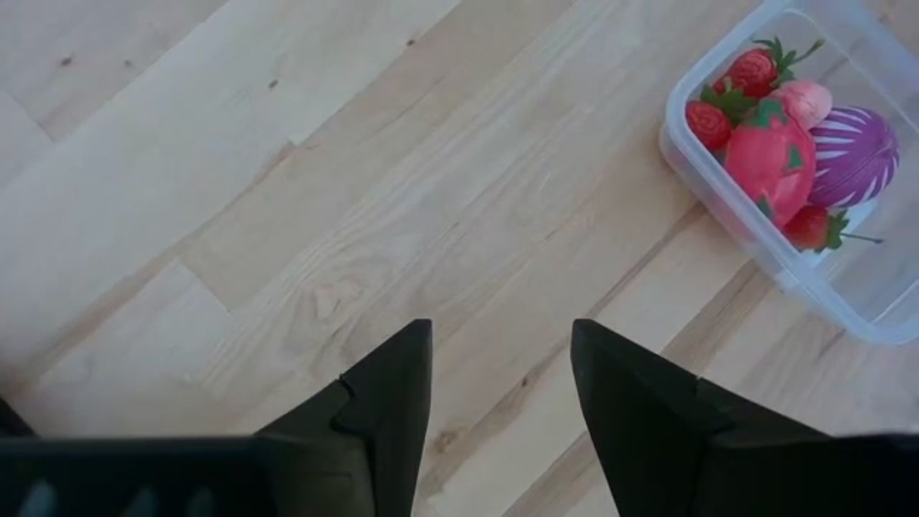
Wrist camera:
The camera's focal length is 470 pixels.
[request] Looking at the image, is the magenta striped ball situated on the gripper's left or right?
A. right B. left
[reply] A.
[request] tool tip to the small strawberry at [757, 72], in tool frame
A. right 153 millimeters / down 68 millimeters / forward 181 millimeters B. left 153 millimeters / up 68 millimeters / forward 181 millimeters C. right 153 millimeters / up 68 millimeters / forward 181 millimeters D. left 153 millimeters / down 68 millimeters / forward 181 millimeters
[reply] C.
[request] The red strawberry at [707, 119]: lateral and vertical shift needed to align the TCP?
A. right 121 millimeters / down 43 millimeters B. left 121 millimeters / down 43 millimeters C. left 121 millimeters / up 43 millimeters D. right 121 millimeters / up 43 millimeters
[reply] D.
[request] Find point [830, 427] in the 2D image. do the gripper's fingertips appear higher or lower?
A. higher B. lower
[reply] A.
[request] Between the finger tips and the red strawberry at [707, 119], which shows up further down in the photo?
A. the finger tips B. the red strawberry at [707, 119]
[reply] A.
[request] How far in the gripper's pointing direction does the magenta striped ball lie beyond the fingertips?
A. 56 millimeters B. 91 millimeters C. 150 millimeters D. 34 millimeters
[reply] C.
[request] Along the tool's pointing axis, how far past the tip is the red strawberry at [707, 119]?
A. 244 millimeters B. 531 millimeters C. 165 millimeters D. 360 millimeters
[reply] C.
